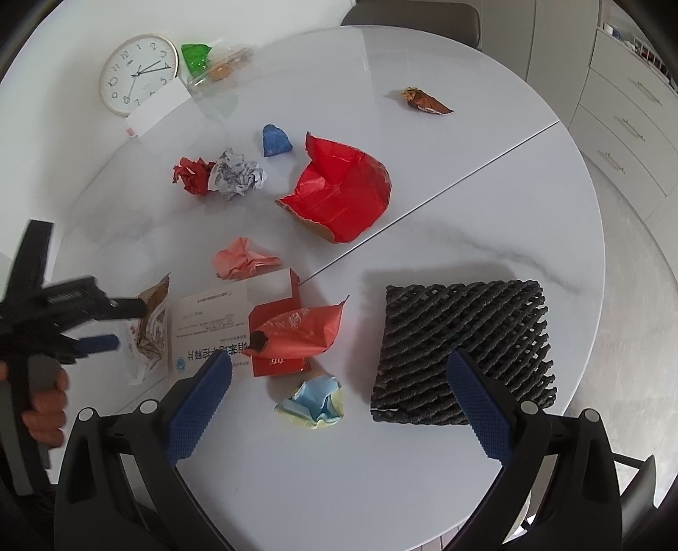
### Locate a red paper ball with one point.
193,173

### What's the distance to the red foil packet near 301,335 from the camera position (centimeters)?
It's 14.9 cm away.

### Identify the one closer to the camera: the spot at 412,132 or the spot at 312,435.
The spot at 312,435 is nearer the lens.

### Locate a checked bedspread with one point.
This photo doesn't show any checked bedspread.

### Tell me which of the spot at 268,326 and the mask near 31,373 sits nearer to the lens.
The camera can't see the mask from here.

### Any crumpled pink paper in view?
Yes

